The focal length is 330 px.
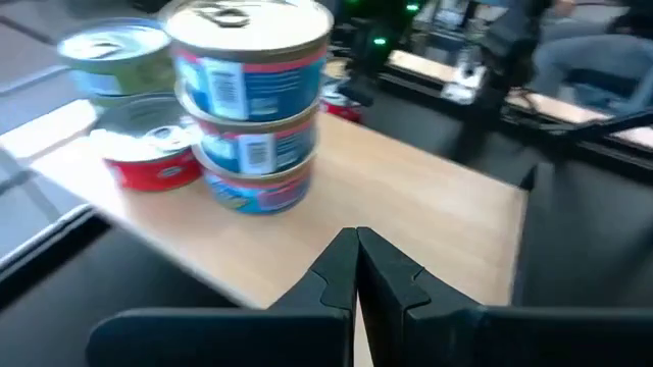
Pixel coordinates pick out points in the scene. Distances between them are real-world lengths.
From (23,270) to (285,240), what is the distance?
313 mm

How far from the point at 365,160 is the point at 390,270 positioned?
0.715ft

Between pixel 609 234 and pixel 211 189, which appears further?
pixel 609 234

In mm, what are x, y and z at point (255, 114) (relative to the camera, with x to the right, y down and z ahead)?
(-39, -38, 174)

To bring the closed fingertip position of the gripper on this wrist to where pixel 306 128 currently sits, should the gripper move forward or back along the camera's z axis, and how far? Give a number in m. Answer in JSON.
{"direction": "forward", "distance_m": 0.090}

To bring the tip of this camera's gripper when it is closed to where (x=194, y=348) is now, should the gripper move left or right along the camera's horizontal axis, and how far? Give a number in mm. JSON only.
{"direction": "left", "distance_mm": 24}

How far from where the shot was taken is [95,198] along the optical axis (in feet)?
0.79

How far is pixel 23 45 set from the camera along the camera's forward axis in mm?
2387

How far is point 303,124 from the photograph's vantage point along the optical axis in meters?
0.19

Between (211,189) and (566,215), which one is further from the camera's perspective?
(566,215)

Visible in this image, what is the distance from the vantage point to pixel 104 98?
236 millimetres

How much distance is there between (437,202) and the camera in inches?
10.21

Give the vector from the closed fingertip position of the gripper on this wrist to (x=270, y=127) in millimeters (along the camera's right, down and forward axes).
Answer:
(-42, -51, 73)

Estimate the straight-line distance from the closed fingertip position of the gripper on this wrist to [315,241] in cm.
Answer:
12.3

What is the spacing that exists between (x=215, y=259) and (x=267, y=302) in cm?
4.6

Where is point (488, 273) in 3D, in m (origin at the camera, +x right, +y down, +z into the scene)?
(0.106, 0.058, 0.219)

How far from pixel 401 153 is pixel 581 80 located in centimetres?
171.4

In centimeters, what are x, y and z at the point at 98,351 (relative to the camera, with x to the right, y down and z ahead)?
(-2.4, 1.7, 3.5)

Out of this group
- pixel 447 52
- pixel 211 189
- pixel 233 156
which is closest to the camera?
pixel 233 156

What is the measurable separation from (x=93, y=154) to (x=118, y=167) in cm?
6.4

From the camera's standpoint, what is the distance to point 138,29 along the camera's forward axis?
26.2 cm

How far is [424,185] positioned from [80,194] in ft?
0.87

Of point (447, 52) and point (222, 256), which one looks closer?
point (222, 256)

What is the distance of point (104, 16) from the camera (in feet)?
9.25

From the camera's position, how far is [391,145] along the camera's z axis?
304 millimetres

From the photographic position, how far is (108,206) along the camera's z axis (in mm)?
238

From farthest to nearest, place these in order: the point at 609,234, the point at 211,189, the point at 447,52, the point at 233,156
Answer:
the point at 447,52 > the point at 609,234 > the point at 211,189 > the point at 233,156
